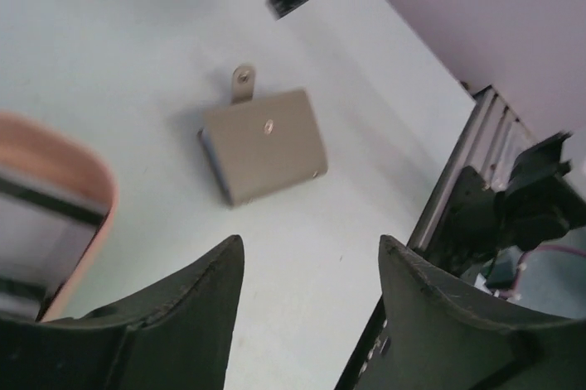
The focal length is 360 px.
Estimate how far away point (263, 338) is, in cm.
27.5
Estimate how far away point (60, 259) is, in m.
0.213
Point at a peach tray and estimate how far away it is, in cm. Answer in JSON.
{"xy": [98, 178], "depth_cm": 22.6}
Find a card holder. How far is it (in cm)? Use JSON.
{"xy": [263, 157], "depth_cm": 29.8}
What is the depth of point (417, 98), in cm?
48.8
